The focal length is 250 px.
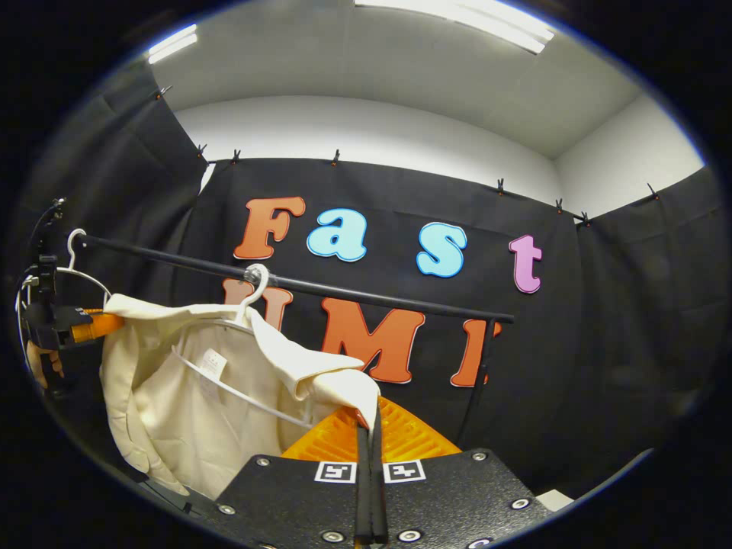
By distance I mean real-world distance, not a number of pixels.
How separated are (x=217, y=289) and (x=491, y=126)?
3.021 m

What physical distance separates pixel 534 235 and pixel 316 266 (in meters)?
1.061

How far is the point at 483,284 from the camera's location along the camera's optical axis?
0.925 metres

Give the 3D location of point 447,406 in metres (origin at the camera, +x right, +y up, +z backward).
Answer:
(0.319, -0.573, -0.773)

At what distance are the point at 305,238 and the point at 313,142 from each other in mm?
1064

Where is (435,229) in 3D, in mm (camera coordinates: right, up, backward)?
(302, 219, -1008)

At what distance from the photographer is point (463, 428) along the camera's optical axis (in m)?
0.375

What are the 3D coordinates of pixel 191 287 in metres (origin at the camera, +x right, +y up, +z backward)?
(-0.835, -0.063, -0.949)

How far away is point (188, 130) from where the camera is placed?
4.290 feet

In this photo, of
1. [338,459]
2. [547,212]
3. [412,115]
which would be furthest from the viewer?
[412,115]

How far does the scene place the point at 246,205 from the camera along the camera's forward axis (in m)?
1.082

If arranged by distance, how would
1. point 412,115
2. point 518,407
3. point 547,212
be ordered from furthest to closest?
point 412,115 → point 547,212 → point 518,407

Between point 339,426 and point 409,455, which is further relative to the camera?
point 339,426

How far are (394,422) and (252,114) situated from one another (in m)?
2.226

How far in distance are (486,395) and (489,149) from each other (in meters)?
2.347

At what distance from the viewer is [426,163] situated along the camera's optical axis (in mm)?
1744

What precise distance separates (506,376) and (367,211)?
101.2cm

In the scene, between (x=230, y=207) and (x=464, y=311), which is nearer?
(x=464, y=311)

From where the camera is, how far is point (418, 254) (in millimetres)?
975

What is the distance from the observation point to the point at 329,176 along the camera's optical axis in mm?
1132

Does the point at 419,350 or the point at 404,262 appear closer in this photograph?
the point at 419,350

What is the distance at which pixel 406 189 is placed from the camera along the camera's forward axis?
3.584ft

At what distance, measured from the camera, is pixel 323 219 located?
3.410ft
